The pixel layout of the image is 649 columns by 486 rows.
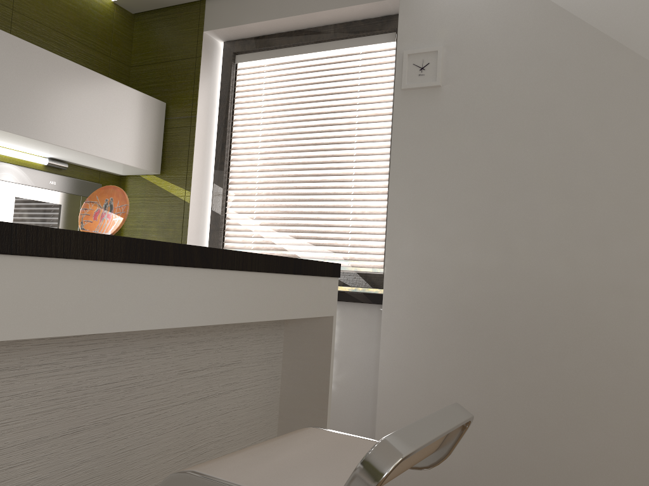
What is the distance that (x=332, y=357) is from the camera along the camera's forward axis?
6.79 ft

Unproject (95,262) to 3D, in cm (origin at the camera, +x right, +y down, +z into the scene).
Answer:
(-44, 4, 109)

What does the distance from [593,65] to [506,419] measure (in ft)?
4.83

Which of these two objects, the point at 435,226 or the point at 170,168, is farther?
the point at 170,168

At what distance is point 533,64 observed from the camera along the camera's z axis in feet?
7.73

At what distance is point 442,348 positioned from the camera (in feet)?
7.95

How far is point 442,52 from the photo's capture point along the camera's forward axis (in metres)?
2.51

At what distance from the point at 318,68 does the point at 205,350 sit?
38.8 ft

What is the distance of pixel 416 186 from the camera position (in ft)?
8.32

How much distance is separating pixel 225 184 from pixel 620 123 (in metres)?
2.10

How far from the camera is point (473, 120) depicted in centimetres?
245

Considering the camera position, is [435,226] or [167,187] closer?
[435,226]

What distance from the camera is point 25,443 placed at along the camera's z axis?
1.19 metres

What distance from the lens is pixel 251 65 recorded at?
1209 centimetres

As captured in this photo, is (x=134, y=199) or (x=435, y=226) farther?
(x=134, y=199)

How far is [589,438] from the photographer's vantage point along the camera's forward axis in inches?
84.5

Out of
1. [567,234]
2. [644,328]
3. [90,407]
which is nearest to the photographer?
[90,407]

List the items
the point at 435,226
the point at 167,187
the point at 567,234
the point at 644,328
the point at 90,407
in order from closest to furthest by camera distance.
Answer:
the point at 90,407
the point at 644,328
the point at 567,234
the point at 435,226
the point at 167,187

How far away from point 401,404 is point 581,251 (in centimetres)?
99

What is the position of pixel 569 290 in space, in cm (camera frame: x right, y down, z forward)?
(97, 19, 222)

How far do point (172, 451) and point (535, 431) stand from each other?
1.43 m

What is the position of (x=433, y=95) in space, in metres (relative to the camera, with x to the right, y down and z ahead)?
(0.49, -0.67, 2.54)

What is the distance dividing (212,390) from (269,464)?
0.82m
